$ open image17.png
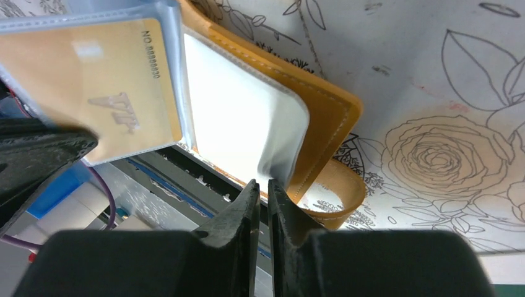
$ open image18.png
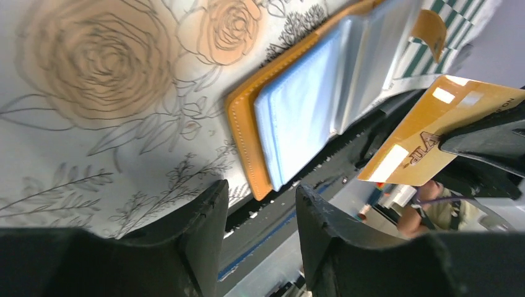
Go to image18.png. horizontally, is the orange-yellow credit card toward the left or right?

right

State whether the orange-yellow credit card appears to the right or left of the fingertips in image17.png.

left

